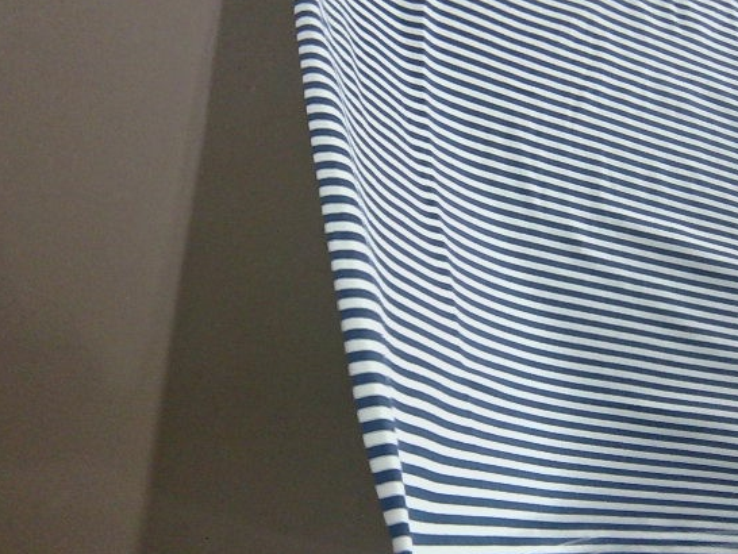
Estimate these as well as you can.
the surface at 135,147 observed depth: 234 millimetres
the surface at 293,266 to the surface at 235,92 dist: 74 millimetres
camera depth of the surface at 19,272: 216 millimetres
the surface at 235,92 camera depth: 250 millimetres
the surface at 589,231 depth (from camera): 296 millimetres
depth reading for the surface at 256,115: 252 millimetres
